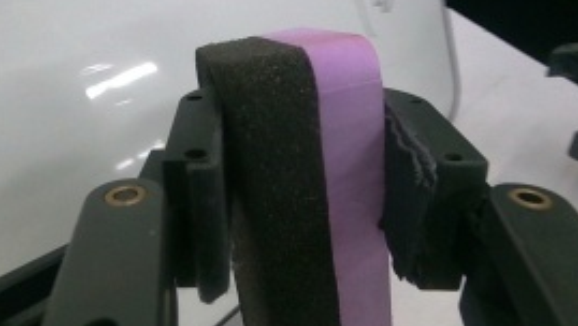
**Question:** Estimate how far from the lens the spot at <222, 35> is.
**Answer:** 20.4 cm

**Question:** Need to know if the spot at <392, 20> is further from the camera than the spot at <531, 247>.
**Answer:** yes

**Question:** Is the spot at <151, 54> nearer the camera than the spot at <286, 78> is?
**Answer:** no

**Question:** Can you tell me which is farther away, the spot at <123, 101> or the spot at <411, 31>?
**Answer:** the spot at <411, 31>

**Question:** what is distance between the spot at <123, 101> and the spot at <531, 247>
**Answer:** 14.9 cm

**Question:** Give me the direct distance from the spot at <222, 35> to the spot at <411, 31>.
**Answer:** 15.2 cm

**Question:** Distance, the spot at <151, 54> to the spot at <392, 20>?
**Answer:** 16.6 cm

